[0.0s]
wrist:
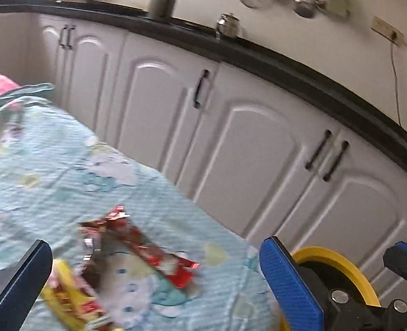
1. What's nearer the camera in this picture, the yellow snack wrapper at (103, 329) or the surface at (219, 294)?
Of the yellow snack wrapper at (103, 329) and the surface at (219, 294), the shallower in depth is the yellow snack wrapper at (103, 329).
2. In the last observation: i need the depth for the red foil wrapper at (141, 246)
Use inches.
The camera's distance to the red foil wrapper at (141, 246) comes out to 9.6 inches.
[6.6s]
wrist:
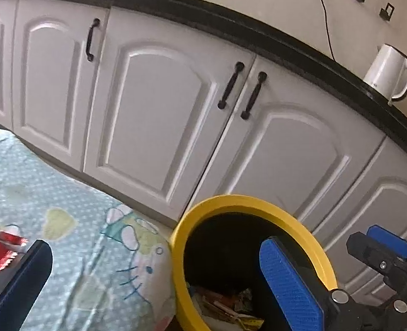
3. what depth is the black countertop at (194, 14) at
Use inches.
From the viewpoint of this photo, the black countertop at (194, 14) is 20.3 inches away.
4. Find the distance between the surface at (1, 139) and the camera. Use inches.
The range from the camera to the surface at (1, 139) is 9.1 inches.
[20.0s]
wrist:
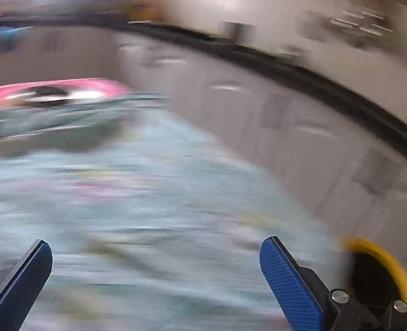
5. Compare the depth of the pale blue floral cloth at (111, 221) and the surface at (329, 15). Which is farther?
Of the pale blue floral cloth at (111, 221) and the surface at (329, 15), the camera is farther from the surface at (329, 15).
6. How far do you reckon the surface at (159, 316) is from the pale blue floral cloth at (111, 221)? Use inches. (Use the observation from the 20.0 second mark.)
Taking depth into account, the surface at (159, 316) and the pale blue floral cloth at (111, 221) are 4.7 inches apart.
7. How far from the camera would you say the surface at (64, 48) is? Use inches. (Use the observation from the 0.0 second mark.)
The surface at (64, 48) sits 40.6 inches from the camera.
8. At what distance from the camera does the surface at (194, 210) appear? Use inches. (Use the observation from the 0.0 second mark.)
The estimated depth of the surface at (194, 210) from the camera is 13.1 inches.
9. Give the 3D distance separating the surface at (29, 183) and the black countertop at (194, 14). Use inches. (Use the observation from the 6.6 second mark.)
The segment joining the surface at (29, 183) and the black countertop at (194, 14) has a length of 19.8 inches.
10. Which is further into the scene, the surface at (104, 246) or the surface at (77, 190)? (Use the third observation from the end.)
Of the surface at (104, 246) and the surface at (77, 190), the one farther from the camera is the surface at (77, 190).
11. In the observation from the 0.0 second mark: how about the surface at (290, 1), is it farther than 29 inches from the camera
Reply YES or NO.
YES
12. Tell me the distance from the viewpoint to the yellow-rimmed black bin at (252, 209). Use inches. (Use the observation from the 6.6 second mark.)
Looking through the camera, the yellow-rimmed black bin at (252, 209) is about 16.1 inches away.
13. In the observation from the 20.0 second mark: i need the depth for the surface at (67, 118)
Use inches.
From where the picture was taken, the surface at (67, 118) is about 15.4 inches away.
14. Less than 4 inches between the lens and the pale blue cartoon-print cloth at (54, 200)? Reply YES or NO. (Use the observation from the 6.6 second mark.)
NO
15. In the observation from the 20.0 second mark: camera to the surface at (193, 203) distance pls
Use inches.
The range from the camera to the surface at (193, 203) is 13.2 inches.
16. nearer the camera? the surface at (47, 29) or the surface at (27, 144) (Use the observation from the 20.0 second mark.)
In the comparison between the surface at (47, 29) and the surface at (27, 144), the closer to the camera is the surface at (27, 144).
